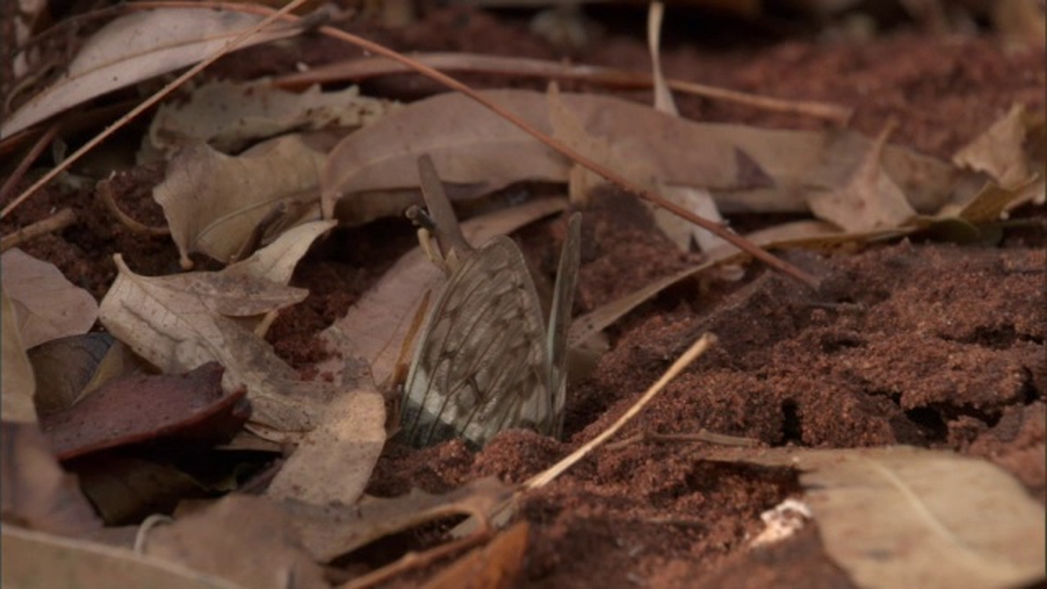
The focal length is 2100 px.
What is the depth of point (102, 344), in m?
0.28
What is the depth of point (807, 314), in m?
0.31
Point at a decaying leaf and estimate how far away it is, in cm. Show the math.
Pixel: (630, 134)
Endpoints: (341, 144), (954, 174)
Apparent size = sqrt((954 - 341)**2 + (174 - 144)**2) = 614 px
Real size ~ 10.4 cm
Depth = focal length * real size / apparent size = 2100 * 10.4 / 614 = 35.6 cm
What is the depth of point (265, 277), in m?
0.30
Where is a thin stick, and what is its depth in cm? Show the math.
Pixel: (553, 72)
Endpoints: (278, 77), (848, 112)
Apparent size = sqrt((848 - 278)**2 + (112 - 77)**2) = 571 px
Real size ~ 10.1 cm
Depth = focal length * real size / apparent size = 2100 * 10.1 / 571 = 37.1 cm
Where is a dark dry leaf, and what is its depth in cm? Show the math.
Pixel: (149, 413)
Endpoints: (44, 431), (244, 395)
Apparent size = sqrt((244 - 44)**2 + (431 - 395)**2) = 203 px
Real size ~ 2.5 cm
Depth = focal length * real size / apparent size = 2100 * 2.5 / 203 = 25.9 cm
